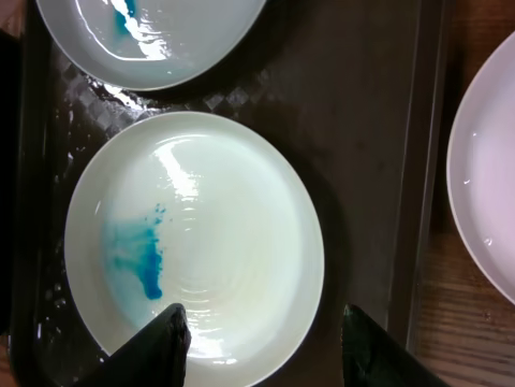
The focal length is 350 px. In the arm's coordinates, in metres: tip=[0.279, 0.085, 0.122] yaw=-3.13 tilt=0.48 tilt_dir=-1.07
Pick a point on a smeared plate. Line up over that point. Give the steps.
Smeared plate: pixel (196, 242)
Spot straight below the gripper: (313, 246)
Error right in the picture: about -0.082 m
Error up in the picture: about -0.002 m
Picture right, in the arm's axes = (cos(yaw), sin(yaw)) = (cos(-3.13), sin(-3.13)) = (-1.000, -0.012)
Picture up, in the arm's axes = (-sin(yaw), cos(yaw)) = (0.012, -1.000)
Move = error right * picture right + error up * picture up = -0.082 * (-1.000, -0.012) + (-0.002) * (0.012, -1.000) = (0.082, 0.003) m
Target = tip + move = (0.279, 0.085) + (0.082, 0.003) = (0.361, 0.088) m
Length of the move = sqrt(0.082^2 + 0.003^2) = 0.082 m
Lined up before the move (within 0.02 m)? 0.082 >= 0.02, so no
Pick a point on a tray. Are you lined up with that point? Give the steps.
Tray: pixel (374, 128)
Spot straight below the gripper: (313, 246)
Error right in the picture: about 0.037 m
Error up in the picture: about 0.074 m
Picture right, in the arm's axes = (cos(yaw), sin(yaw)) = (cos(-3.13), sin(-3.13)) = (-1.000, -0.012)
Picture up, in the arm's axes = (-sin(yaw), cos(yaw)) = (0.012, -1.000)
Move = error right * picture right + error up * picture up = 0.037 * (-1.000, -0.012) + 0.074 * (0.012, -1.000) = (-0.036, -0.074) m
Target = tip + move = (0.279, 0.085) + (-0.036, -0.074) = (0.243, 0.011) m
Length of the move = sqrt((-0.036)^2 + (-0.074)^2) = 0.082 m
Lined up (within 0.02 m)? 0.082 >= 0.02, so no
